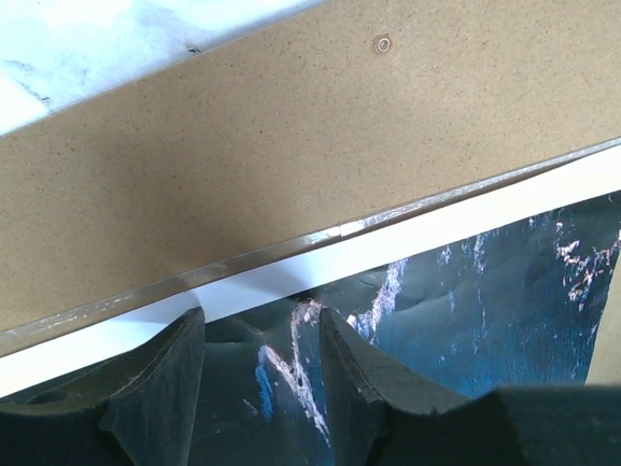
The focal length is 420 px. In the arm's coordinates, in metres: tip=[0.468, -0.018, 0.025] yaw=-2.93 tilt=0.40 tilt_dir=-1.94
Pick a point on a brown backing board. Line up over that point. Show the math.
Brown backing board: pixel (292, 131)
Spot straight below the gripper: (258, 309)
Error right in the picture ≈ 0.011 m
Error up in the picture ≈ 0.063 m
Picture right, in the arm's axes = (cos(yaw), sin(yaw)) = (cos(-2.93), sin(-2.93)) = (-0.978, -0.210)
Picture up, in the arm's axes = (-sin(yaw), cos(yaw)) = (0.210, -0.978)
Move = error right × picture right + error up × picture up = 0.011 × (-0.978, -0.210) + 0.063 × (0.210, -0.978) = (0.002, -0.064) m
New position = tip + move = (0.468, -0.018) + (0.002, -0.064) = (0.470, -0.082) m
Distance to move = √(0.002² + (-0.064)²) = 0.064 m
Lined up before the move (within 0.02 m)? 0.064 ≥ 0.02, so no
